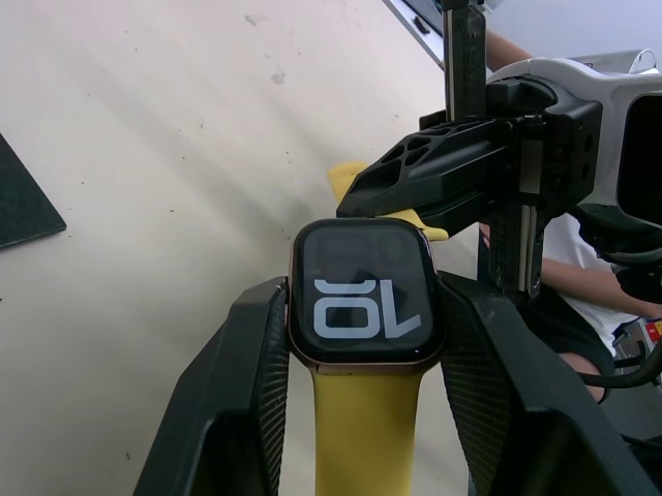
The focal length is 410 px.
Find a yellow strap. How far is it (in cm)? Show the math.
Pixel: (364, 412)
Endpoints: (316, 434), (414, 434)
Span in pixels = 414 - 316 = 98 px
True span: about 2.2 cm
Depth = focal length * true span / span in pixels = 410 * 2.2 / 98 = 9.2 cm
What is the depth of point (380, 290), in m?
0.091
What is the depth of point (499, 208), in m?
0.151
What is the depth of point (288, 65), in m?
0.291
